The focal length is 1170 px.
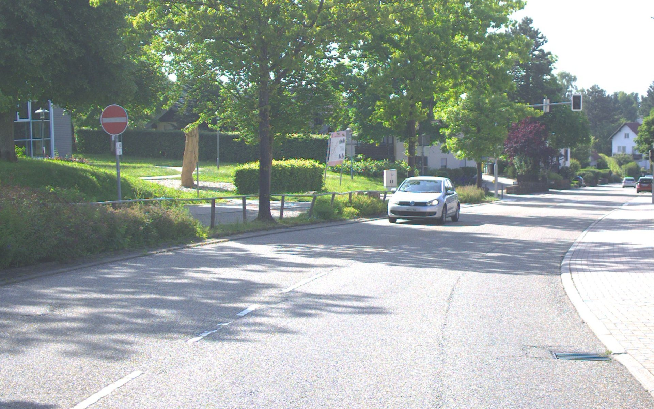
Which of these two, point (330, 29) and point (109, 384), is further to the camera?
point (330, 29)

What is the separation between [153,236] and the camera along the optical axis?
2180 centimetres

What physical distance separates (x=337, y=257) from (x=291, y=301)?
283 inches

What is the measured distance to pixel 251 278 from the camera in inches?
660

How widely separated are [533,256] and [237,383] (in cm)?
1504

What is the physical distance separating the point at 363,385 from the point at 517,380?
1.25 metres

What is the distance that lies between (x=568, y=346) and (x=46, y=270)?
8496 millimetres

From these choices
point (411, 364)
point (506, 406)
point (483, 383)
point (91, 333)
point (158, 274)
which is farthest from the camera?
point (158, 274)

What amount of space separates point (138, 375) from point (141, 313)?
12.7 ft

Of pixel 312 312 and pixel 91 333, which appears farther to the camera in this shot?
pixel 312 312

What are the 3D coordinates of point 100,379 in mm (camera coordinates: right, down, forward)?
(-1674, 1324, 8703)

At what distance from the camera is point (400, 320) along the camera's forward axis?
12.5m

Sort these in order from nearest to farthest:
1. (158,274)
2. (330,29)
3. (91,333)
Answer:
1. (91,333)
2. (158,274)
3. (330,29)

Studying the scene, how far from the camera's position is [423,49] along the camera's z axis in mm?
45305

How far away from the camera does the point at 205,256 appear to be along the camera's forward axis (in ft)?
67.3

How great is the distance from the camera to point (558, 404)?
8121 mm

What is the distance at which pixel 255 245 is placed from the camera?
2365 cm

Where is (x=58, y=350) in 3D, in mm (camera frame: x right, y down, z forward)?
(-2290, 1283, 10024)

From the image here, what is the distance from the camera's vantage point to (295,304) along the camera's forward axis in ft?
45.0

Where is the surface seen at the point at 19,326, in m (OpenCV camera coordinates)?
(-3.03, 1.24, 11.60)

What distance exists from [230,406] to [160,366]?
5.33ft

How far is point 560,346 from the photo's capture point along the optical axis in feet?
36.0

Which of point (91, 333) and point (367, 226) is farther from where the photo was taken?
point (367, 226)
